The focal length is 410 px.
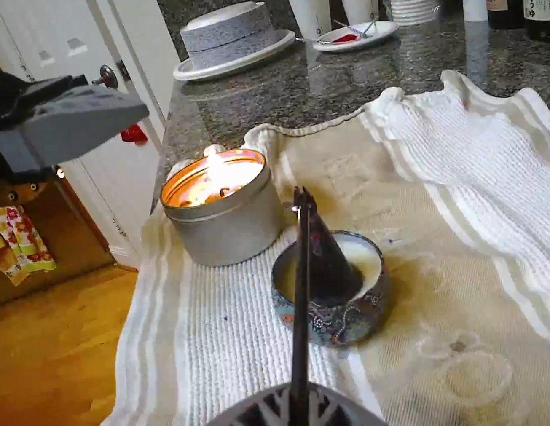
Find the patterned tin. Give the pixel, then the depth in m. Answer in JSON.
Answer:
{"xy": [344, 322], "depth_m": 0.188}

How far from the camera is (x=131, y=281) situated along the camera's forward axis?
194.2 centimetres

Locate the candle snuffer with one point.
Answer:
(299, 329)

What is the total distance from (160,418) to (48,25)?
4.541ft

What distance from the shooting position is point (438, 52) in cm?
58.2

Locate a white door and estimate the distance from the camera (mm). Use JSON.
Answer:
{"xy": [57, 7], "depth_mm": 1151}

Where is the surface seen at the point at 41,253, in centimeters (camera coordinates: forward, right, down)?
(191.7, -112.2, 17.4)

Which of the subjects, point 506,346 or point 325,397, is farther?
point 506,346

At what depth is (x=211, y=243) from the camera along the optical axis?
28.2cm

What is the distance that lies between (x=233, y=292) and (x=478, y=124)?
263mm

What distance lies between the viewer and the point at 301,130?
1.498ft

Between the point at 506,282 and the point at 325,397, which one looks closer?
the point at 325,397

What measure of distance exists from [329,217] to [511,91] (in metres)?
0.270

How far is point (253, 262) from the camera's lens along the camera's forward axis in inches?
11.23

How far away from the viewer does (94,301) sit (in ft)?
6.201

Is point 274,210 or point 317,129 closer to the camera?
point 274,210

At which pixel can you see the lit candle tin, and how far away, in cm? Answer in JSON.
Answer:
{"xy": [222, 211], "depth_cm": 26.8}

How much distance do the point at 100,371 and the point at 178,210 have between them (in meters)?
1.487

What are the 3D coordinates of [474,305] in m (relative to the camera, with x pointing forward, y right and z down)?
(0.200, 0.103, 0.046)

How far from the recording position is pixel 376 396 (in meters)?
0.169

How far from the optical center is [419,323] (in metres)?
0.200
